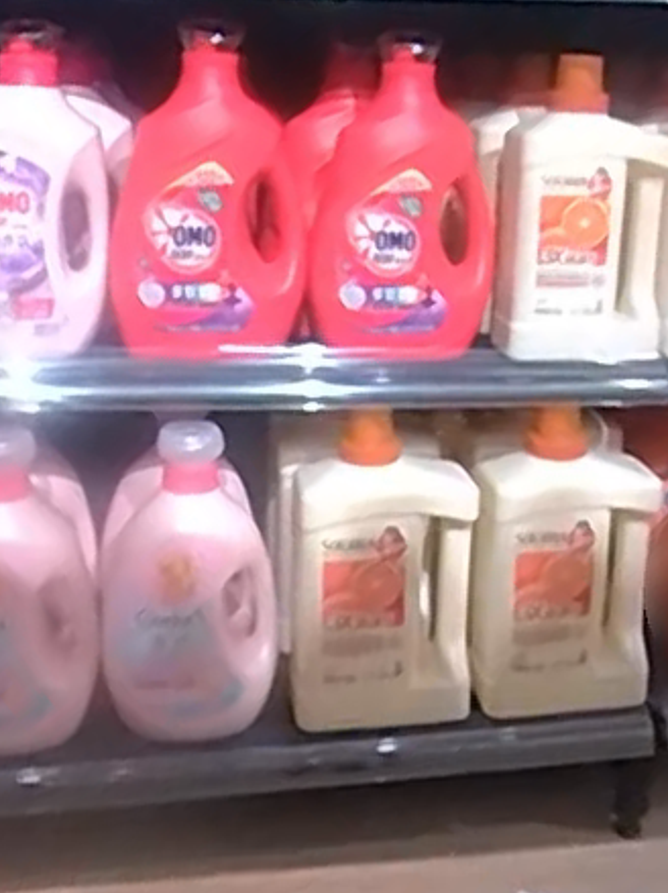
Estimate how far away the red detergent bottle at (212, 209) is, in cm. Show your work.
Opposite edges: (208, 22), (206, 357)
Real size ≈ 33.1 cm
Apparent size = √((208 - 206)² + (357 - 22)²) = 335 px
Focal length ≈ 1190 px
Distance = focal length · real size / apparent size = 1190 · 33.1 / 335 = 117.6 cm
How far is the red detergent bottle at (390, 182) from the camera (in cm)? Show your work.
Opposite edges: (402, 39), (402, 362)
Real size ≈ 32.9 cm
Apparent size = 362 - 39 = 323 px
Distance = focal length · real size / apparent size = 1190 · 32.9 / 323 = 121.2 cm
